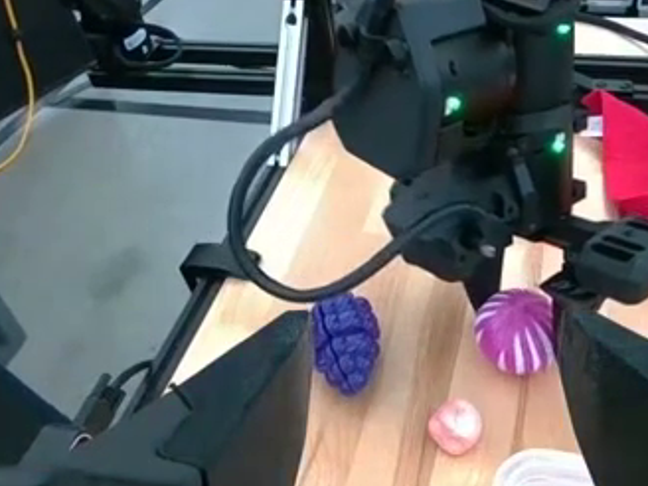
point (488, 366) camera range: 0.40 m.
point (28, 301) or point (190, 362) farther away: Point (28, 301).
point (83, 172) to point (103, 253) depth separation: 0.29 m.
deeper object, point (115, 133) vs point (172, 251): Point (115, 133).
